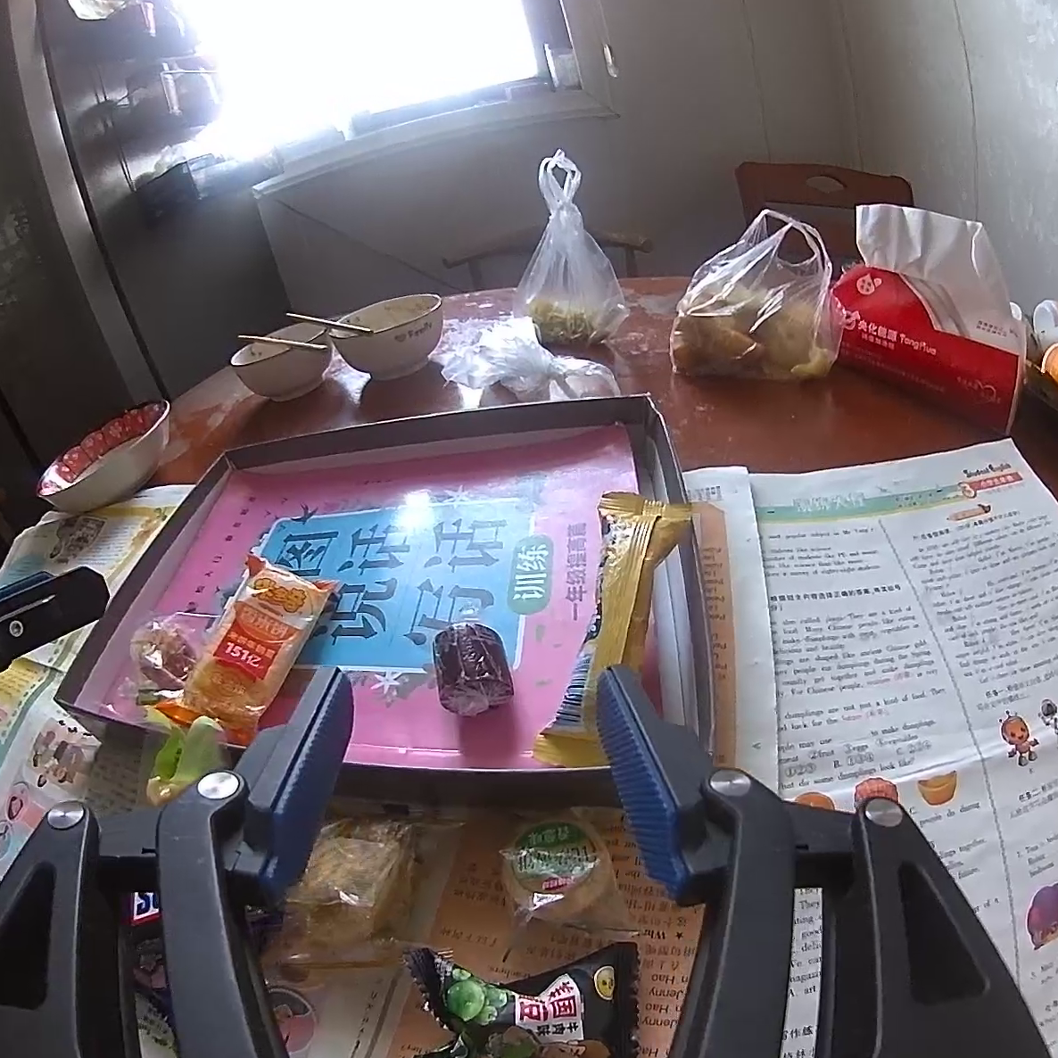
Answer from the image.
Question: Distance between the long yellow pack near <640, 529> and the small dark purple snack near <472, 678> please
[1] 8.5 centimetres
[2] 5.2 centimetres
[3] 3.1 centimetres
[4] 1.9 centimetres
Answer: 1

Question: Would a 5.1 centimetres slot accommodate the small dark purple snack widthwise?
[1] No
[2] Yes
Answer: 2

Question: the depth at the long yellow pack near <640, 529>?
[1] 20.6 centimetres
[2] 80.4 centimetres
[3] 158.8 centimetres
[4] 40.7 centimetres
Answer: 1

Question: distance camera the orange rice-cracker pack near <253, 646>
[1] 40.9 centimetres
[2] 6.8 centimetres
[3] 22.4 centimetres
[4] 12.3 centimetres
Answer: 3

